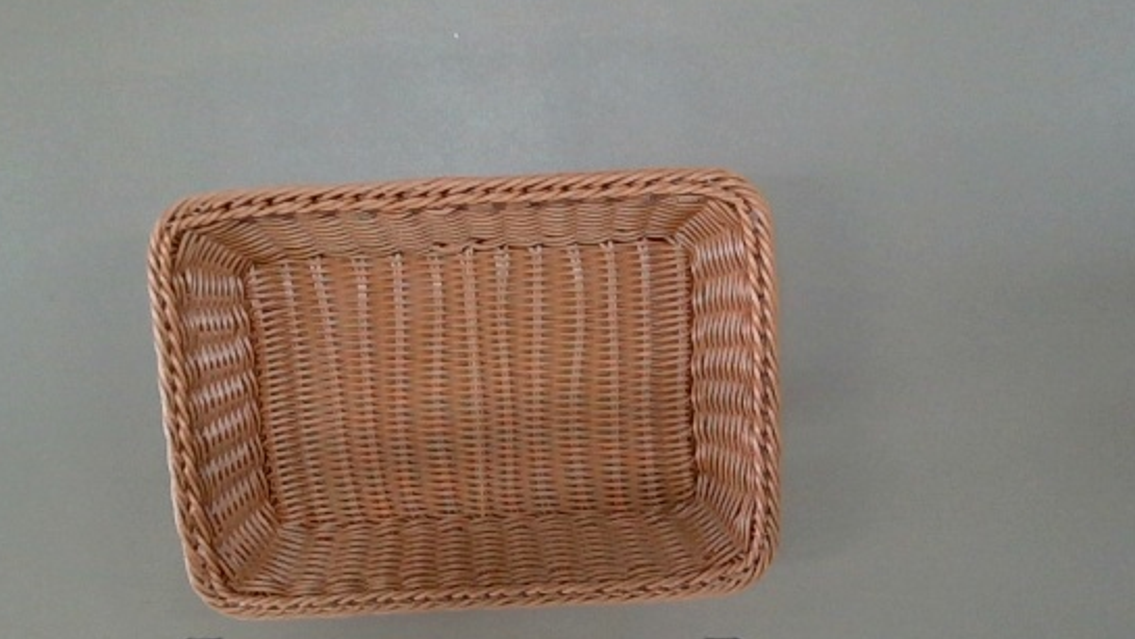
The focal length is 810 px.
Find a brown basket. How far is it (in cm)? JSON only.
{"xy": [452, 394], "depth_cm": 50.7}
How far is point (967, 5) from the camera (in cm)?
48.5
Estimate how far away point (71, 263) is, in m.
0.50
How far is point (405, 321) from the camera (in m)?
0.50
